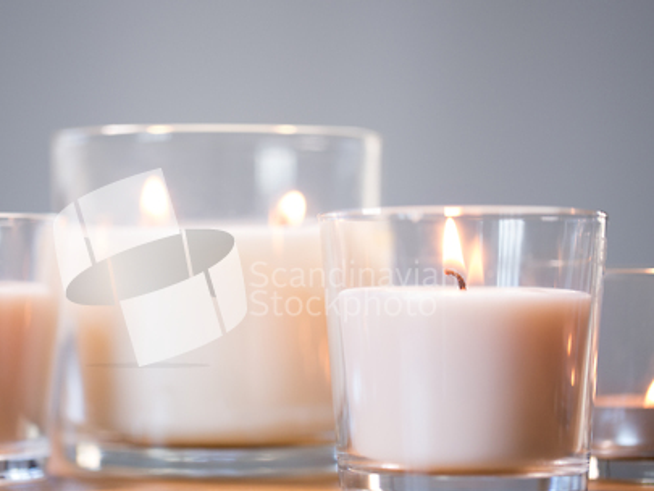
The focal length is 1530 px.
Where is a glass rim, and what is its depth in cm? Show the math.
Position in the image: (217, 130)
Endpoints: (55, 133), (378, 133)
Size in the image = 378 − 55 = 323 px
Actual size ≈ 10.4 cm
Depth = focal length × actual size / size in the image = 1530 × 10.4 / 323 = 49.3 cm
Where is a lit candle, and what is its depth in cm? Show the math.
Position in the image: (464, 370)
Endpoints: (344, 367), (583, 373)
Size in the image = √((583 − 344)² + (373 − 367)²) = 239 px
Actual size ≈ 6.6 cm
Depth = focal length × actual size / size in the image = 1530 × 6.6 / 239 = 42.3 cm
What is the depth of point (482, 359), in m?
0.42
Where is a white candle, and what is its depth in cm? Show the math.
Position in the image: (228, 367)
Endpoints: (92, 425), (322, 315)
Size in the image = √((322 − 92)² + (425 − 315)²) = 255 px
Actual size ≈ 8.0 cm
Depth = focal length × actual size / size in the image = 1530 × 8.0 / 255 = 48.0 cm
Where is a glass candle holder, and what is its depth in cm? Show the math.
Position in the image: (276, 296)
Endpoints: (180, 474), (231, 128)
Size in the image = √((231 − 180)² + (474 − 128)²) = 350 px
Actual size ≈ 11.1 cm
Depth = focal length × actual size / size in the image = 1530 × 11.1 / 350 = 48.5 cm
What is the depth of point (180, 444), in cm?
48.6
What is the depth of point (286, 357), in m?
0.49
